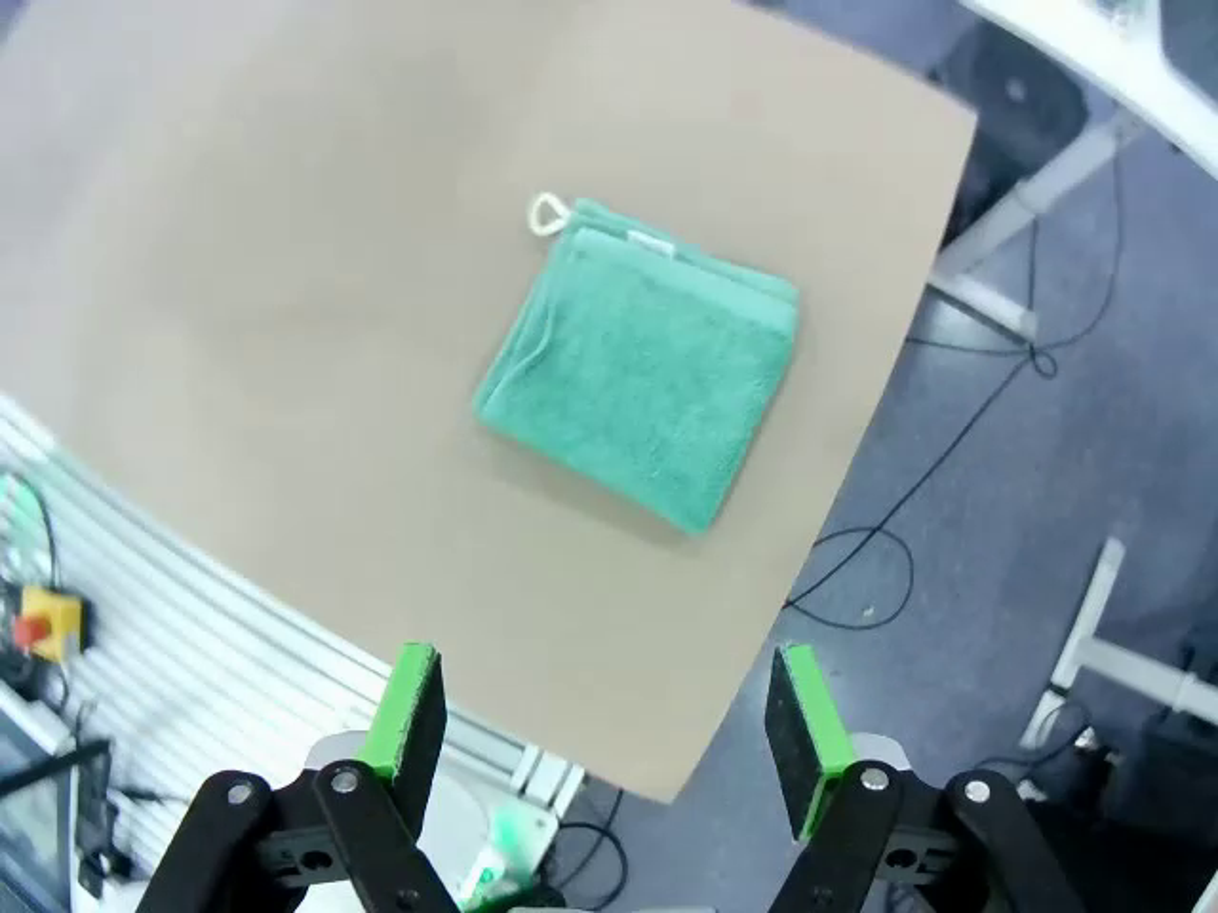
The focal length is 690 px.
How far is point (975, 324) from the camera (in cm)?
129.7
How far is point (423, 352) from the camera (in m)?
0.484
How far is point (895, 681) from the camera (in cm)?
130.3
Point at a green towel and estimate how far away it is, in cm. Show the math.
Location: (644, 356)
Opposite edges: (528, 297), (761, 419)
Span in pixels = sqrt((761 - 528)^2 + (419 - 297)^2) = 263 px
Physical span: about 17.8 cm
Distance from the camera = focal length * physical span / span in pixels = 690 * 17.8 / 263 = 46.7 cm
